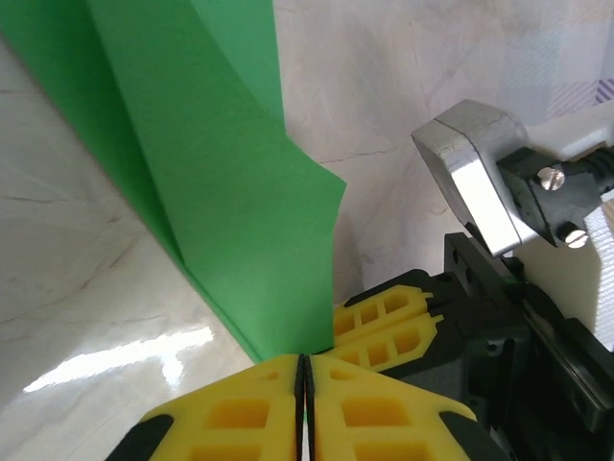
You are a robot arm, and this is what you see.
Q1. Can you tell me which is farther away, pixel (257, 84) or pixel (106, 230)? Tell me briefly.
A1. Farther: pixel (257, 84)

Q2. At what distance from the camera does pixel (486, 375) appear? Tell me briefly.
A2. Depth: 12.6 centimetres.

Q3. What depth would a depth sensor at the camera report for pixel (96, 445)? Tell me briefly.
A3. Close to 10.5 centimetres.

